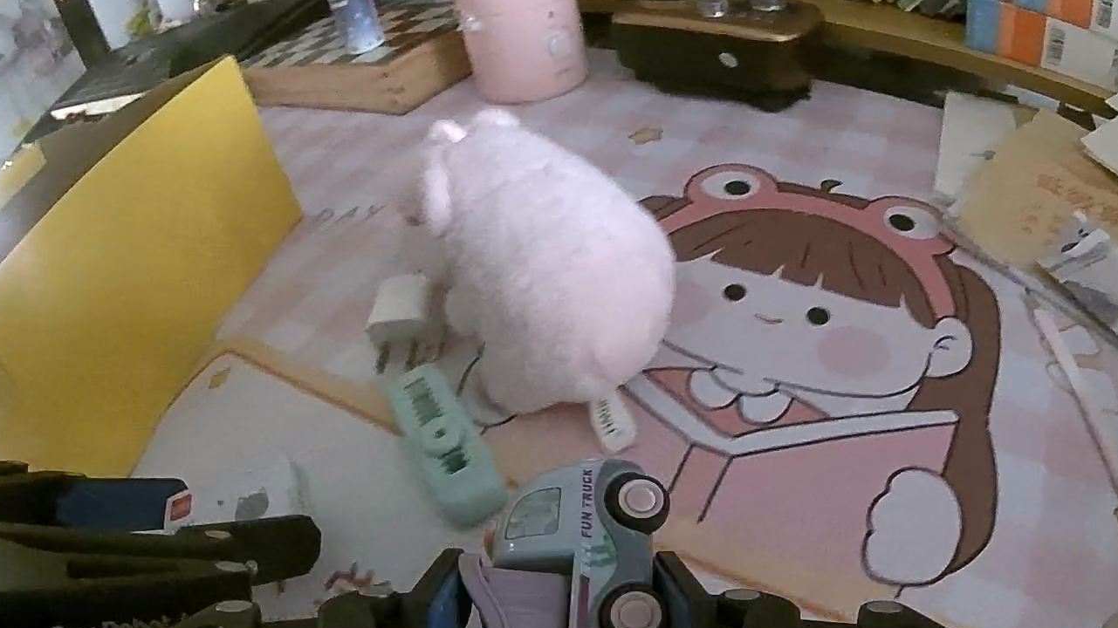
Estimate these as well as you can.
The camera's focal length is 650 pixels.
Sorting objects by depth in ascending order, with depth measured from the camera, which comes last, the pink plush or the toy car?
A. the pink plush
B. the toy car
A

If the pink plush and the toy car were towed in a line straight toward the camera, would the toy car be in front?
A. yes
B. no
A

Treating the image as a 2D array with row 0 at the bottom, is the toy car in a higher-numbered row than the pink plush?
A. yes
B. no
B

